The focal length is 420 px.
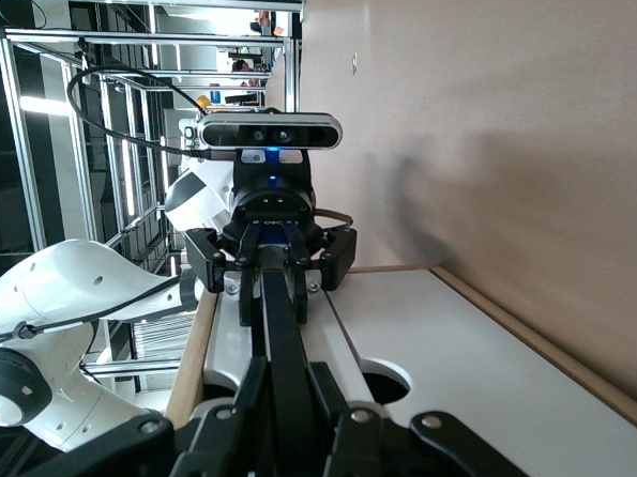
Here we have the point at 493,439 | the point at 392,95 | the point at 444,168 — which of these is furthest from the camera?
the point at 392,95

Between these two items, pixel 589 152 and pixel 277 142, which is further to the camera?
pixel 277 142

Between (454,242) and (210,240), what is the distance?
19.9 centimetres

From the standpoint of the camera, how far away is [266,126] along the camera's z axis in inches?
11.91

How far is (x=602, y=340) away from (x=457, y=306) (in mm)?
94

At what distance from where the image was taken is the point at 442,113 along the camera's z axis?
359mm

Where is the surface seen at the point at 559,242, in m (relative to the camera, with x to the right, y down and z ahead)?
(0.133, 0.002, 0.227)

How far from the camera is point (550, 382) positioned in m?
0.196

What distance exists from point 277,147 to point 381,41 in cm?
28.7

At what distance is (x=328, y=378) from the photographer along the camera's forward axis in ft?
0.475

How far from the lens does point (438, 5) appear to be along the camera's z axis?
0.357m

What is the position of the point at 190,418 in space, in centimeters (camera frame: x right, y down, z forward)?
(-5.2, 7.4, 16.9)

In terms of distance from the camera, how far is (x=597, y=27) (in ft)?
0.641

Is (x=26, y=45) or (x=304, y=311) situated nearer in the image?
(x=304, y=311)

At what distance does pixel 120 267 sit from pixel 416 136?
1.288 ft

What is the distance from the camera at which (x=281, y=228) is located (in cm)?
30.3

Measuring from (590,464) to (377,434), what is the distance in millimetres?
97

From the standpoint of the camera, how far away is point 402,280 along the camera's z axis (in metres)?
0.337

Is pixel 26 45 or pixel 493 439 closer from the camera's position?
pixel 493 439

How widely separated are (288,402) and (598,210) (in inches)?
6.84

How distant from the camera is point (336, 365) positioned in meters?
0.204

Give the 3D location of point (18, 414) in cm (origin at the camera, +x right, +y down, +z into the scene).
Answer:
(-36.1, 21.2, 50.0)

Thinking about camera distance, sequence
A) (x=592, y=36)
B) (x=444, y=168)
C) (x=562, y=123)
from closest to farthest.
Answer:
(x=592, y=36) → (x=562, y=123) → (x=444, y=168)
